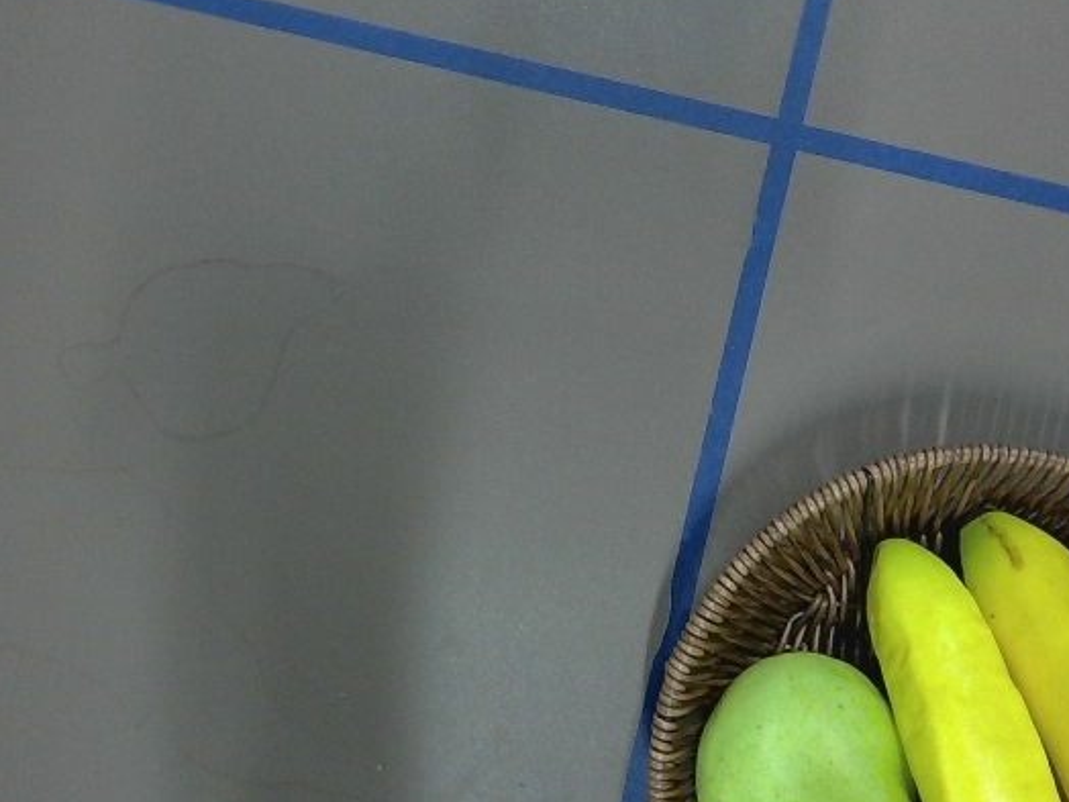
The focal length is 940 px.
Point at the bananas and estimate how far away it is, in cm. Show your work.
Position in the image: (968, 727)
Endpoints: (900, 738), (1022, 703)
Apparent size = √((1022 − 900)² + (738 − 703)²) = 127 px
Physical size ≈ 3.7 cm
Distance = focal length × physical size / apparent size = 940 × 3.7 / 127 = 27.4 cm
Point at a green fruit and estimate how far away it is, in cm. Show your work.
Position in the image: (804, 776)
Endpoints: (696, 770), (906, 770)
Apparent size = 906 − 696 = 210 px
Physical size ≈ 6.7 cm
Distance = focal length × physical size / apparent size = 940 × 6.7 / 210 = 30.0 cm
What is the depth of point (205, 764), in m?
0.362
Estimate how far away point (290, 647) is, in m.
0.361
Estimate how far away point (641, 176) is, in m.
0.358
